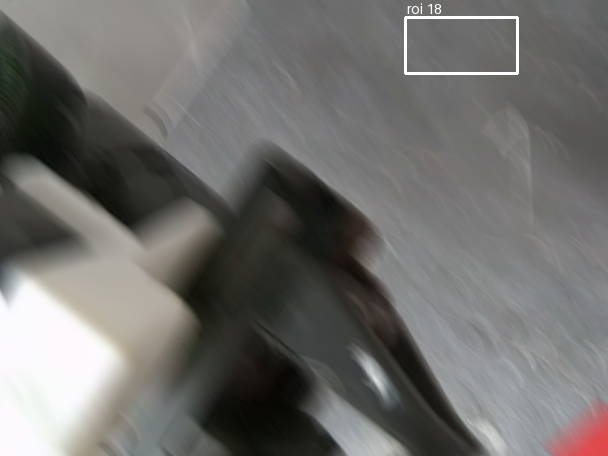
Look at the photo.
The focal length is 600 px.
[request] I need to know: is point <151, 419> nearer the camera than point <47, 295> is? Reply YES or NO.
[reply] NO
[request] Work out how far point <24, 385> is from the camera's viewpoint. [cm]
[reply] 8.4 cm
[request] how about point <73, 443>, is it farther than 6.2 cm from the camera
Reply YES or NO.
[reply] YES
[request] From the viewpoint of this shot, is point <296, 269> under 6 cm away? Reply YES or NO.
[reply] NO
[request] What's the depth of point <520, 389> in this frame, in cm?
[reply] 34.6 cm
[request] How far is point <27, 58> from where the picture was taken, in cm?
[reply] 17.9 cm
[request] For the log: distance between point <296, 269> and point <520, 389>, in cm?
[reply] 24.9 cm
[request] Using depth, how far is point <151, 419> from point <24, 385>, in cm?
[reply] 7.8 cm
